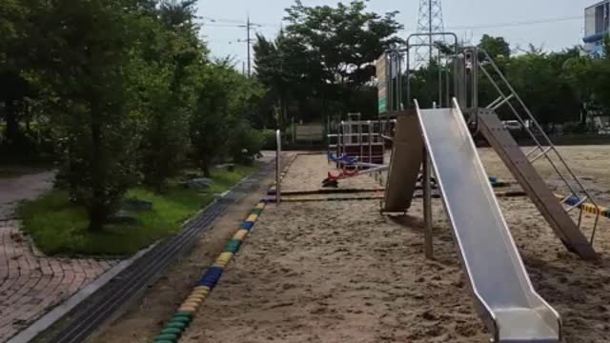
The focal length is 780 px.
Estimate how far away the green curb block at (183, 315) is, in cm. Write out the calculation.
Opposite edges: (174, 315), (193, 315)
Physical size ≈ 15.9 cm
Apparent size = 193 − 174 = 19 px
Distance from the camera = focal length × physical size ÷ apparent size = 780 × 15.9 ÷ 19 = 652.7 cm
